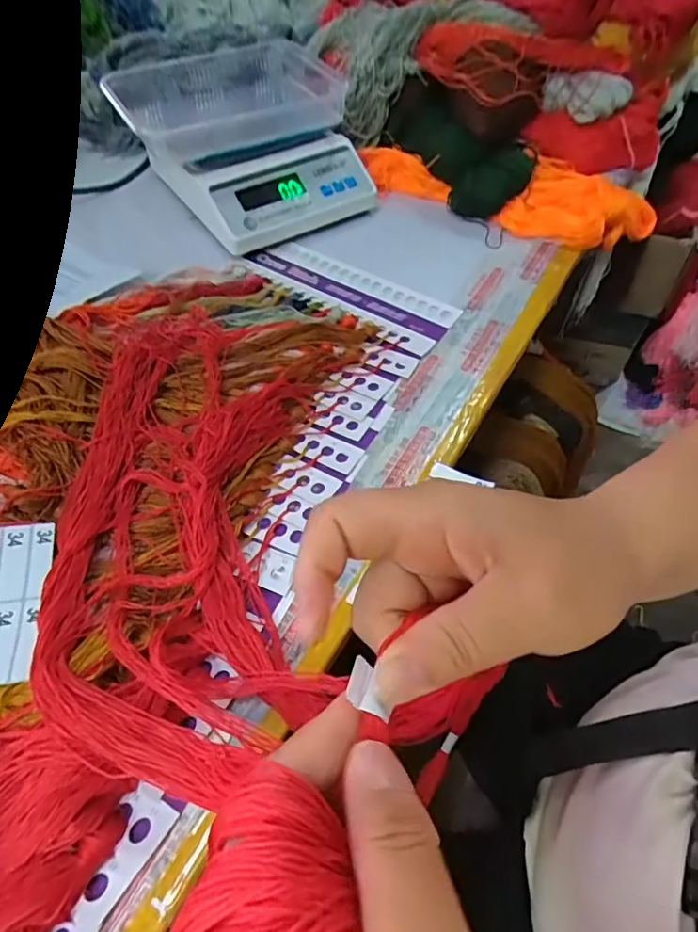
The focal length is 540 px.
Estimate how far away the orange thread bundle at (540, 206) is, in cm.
63.2
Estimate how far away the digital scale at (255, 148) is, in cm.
64.6
